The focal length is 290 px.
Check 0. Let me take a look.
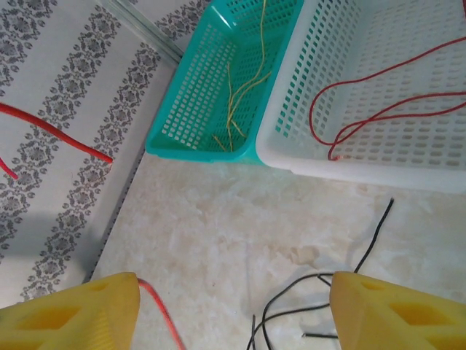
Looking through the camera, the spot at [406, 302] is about 7.1 cm away.
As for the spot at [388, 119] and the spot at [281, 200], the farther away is the spot at [281, 200].
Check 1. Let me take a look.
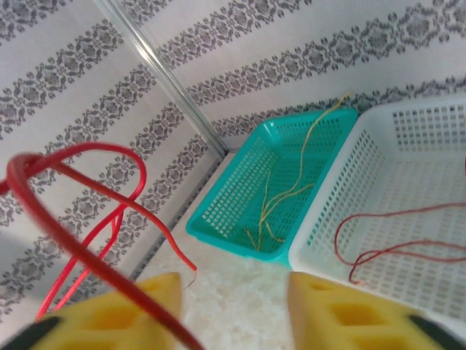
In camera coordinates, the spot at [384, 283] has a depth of 40.2 cm.
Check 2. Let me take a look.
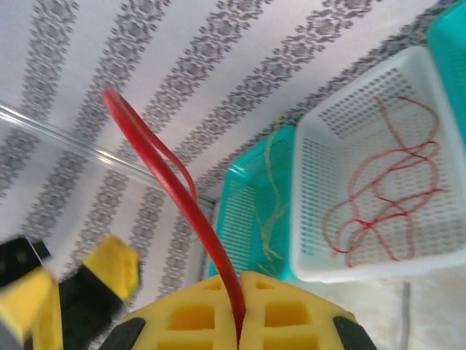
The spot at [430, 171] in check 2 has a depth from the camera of 44.3 cm.
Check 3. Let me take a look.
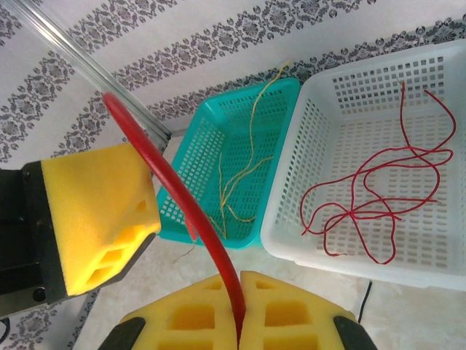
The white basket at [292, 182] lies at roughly 46.1 cm from the camera.
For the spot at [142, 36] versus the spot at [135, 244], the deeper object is the spot at [142, 36].
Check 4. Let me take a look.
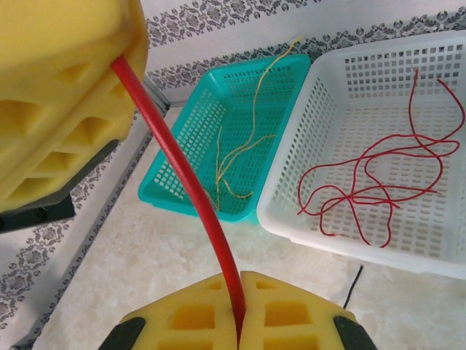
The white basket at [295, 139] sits 45.5 cm from the camera.
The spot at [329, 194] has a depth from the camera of 46.9 cm.
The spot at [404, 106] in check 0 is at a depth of 34.3 cm.
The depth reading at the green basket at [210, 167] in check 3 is 68.3 cm.
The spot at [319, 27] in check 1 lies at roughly 52.5 cm from the camera.
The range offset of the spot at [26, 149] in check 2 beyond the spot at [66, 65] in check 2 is 13.8 cm.
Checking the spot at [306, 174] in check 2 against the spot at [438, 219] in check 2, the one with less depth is the spot at [438, 219] in check 2.
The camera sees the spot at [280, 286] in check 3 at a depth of 7.9 cm.
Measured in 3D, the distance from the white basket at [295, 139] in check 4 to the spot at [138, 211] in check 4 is 42.2 cm.
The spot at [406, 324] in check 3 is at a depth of 35.3 cm.
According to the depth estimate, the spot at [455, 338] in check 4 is 31.7 cm from the camera.
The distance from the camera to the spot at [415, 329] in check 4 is 33.6 cm.
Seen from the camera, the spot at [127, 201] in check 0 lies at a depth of 71.1 cm.
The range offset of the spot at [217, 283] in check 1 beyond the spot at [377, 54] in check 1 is 8.2 cm.
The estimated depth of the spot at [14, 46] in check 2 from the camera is 62.0 cm.
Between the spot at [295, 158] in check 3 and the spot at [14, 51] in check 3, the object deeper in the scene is the spot at [14, 51] in check 3.
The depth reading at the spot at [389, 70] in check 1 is 51.3 cm.
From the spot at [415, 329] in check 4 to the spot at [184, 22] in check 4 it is 68.3 cm.
